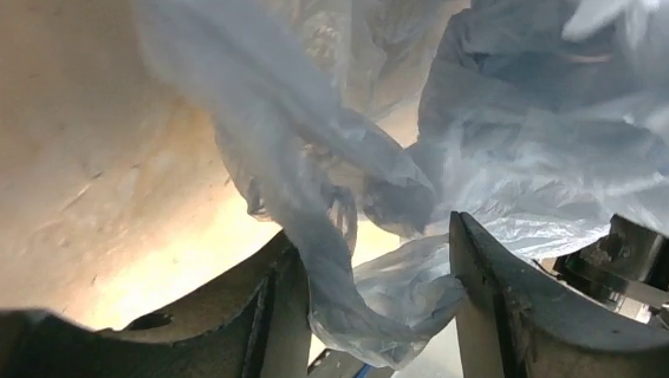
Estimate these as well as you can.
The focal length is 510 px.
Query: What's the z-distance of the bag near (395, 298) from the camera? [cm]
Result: It's roughly 13.2 cm from the lens.
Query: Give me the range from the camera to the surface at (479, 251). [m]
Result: It's about 0.108 m away.
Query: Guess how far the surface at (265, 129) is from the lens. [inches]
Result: Depth: 4.5 in.
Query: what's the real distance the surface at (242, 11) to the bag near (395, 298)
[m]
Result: Roughly 0.079 m in a straight line.
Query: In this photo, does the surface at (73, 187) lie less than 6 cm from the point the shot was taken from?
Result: No.
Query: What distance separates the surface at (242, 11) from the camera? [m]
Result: About 0.116 m from the camera.
